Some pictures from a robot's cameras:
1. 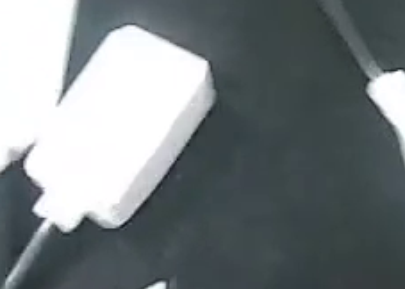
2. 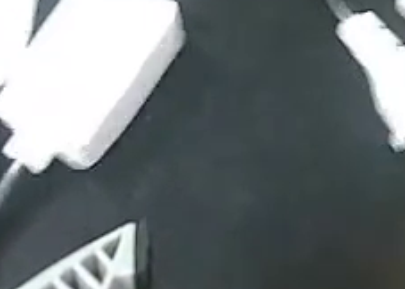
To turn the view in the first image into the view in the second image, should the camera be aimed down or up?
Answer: Down
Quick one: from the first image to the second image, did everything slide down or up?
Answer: Up
